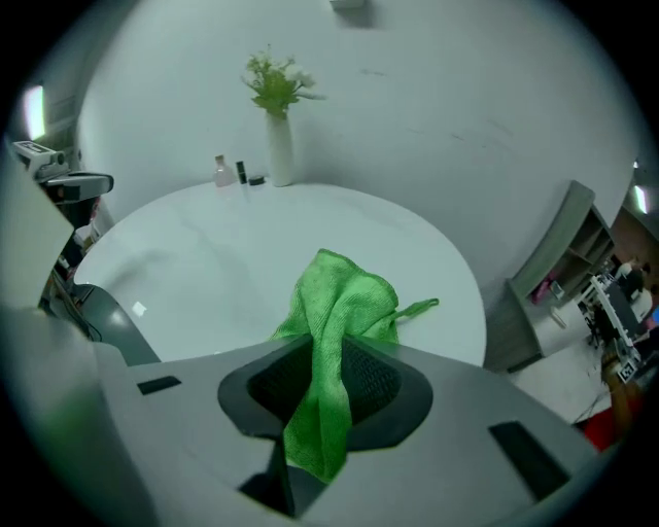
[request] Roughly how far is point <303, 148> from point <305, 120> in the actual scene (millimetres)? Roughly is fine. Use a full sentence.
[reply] A straight line from point <303, 148> to point <305, 120> would be 86mm long.
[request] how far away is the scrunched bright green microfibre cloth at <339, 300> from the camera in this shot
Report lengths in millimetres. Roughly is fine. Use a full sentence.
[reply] The z-distance from the camera to the scrunched bright green microfibre cloth at <339, 300> is 124mm.
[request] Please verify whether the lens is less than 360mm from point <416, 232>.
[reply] yep
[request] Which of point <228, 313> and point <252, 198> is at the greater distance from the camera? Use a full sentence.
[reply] Of the pair point <228, 313> and point <252, 198>, the one farther out is point <252, 198>.
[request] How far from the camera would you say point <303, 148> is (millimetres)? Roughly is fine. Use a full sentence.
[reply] By my estimate, point <303, 148> is 424mm from the camera.
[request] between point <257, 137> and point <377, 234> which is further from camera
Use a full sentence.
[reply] From the camera's viewpoint, the farther of point <257, 137> and point <377, 234> is point <257, 137>.
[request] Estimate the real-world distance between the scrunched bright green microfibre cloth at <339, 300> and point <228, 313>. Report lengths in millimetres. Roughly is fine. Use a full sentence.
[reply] The scrunched bright green microfibre cloth at <339, 300> and point <228, 313> are 108mm apart.
